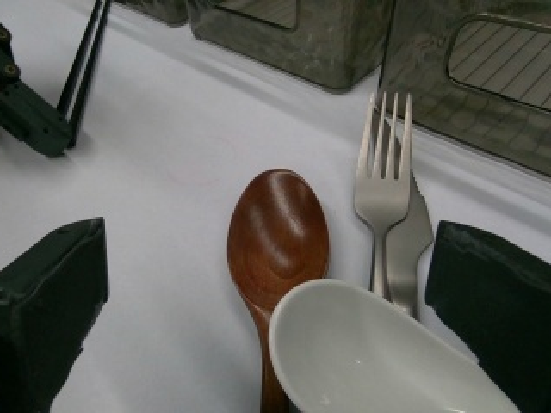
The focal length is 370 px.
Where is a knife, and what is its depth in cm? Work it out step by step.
Position in the image: (410, 236)
Endpoints: (386, 240), (424, 248)
Size in the image = sqrt((424 - 386)**2 + (248 - 240)**2) = 39 px
Real size ~ 1.5 cm
Distance from the camera = focal length * real size / size in the image = 370 * 1.5 / 39 = 14.2 cm
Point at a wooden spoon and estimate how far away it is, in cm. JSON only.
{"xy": [278, 243], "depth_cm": 14.7}
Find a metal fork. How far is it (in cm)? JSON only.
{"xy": [383, 176], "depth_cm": 17.3}
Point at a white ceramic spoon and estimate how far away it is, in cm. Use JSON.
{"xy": [362, 362], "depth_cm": 11.1}
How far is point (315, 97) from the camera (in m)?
0.227
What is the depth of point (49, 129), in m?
0.208
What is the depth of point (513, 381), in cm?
6.6
